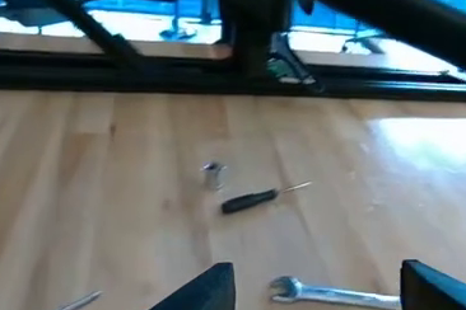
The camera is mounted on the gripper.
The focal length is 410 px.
Relative to the gripper's current aim, how far over and up or down is the wrench at pixel (334, 294)?
right by 2.8 cm and down by 11.0 cm
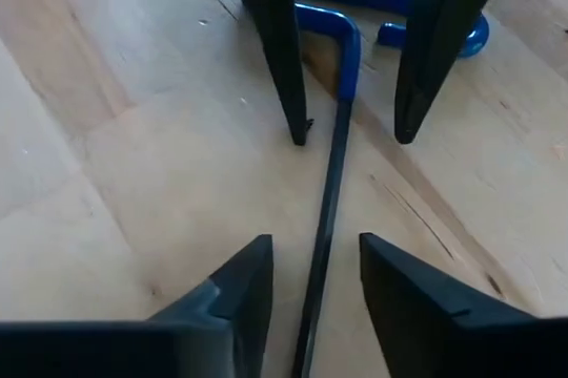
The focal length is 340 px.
Relative to the gripper's current aim, how far over and up or down is the blue-handled hex key at pixel (327, 200)?
right by 0.4 cm and up by 1.1 cm
